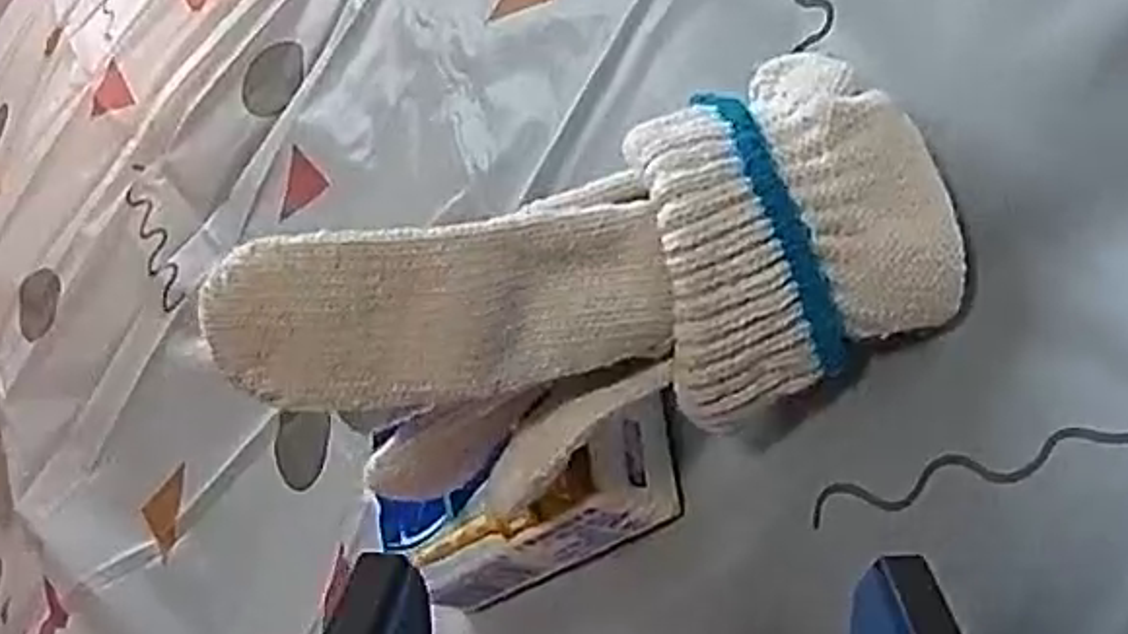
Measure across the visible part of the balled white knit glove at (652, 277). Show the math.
Actual size: about 11.6 cm
Edges: (284, 406), (940, 178)
Size in pixels = sqrt((940 - 284)^2 + (406 - 178)^2) = 694 px
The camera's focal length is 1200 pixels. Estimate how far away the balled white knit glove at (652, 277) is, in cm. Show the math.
Distance from the camera = focal length * actual size / size in pixels = 1200 * 11.6 / 694 = 20.1 cm
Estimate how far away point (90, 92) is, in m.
0.470
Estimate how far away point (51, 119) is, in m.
0.489
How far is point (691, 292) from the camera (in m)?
0.193
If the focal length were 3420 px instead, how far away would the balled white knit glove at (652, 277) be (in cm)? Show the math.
Distance from the camera = focal length * actual size / size in pixels = 3420 * 11.6 / 694 = 57.2 cm
